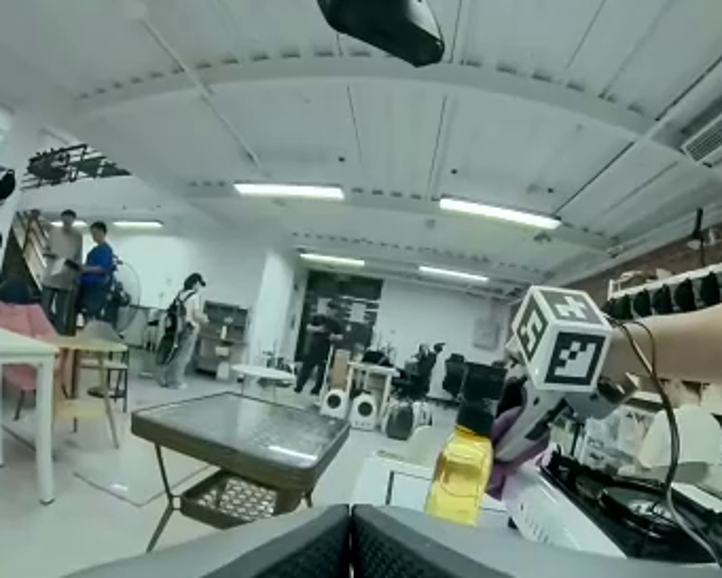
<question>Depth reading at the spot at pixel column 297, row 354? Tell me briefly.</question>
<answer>5.20 m.</answer>
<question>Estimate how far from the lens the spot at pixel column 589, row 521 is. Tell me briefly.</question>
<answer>Looks like 0.21 m.</answer>
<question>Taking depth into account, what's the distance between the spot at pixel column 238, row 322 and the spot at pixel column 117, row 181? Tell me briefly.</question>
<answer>The distance is about 3.03 m.</answer>
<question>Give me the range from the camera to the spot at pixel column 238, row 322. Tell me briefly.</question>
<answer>4.75 m.</answer>
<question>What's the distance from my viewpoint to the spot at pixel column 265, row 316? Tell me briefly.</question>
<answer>Around 4.93 m.</answer>
